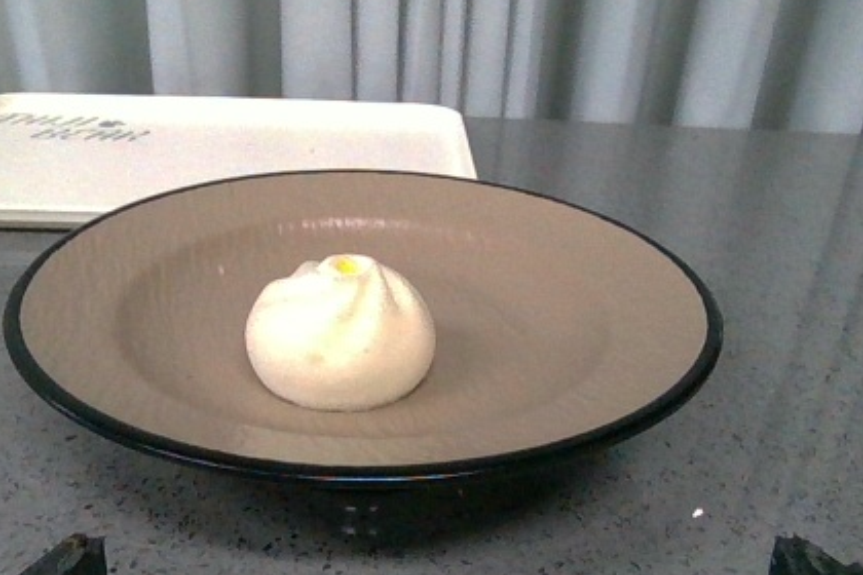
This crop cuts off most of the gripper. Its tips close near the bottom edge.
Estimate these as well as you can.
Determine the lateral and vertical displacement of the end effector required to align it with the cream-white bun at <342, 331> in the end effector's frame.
Left: 12 millimeters, down: 35 millimeters
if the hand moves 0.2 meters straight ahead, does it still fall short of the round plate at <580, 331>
No
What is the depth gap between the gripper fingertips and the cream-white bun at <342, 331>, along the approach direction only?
131 millimeters
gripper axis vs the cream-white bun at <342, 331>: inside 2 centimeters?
No
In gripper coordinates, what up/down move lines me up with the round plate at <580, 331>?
Down: 54 millimeters
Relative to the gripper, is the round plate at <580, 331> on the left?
No
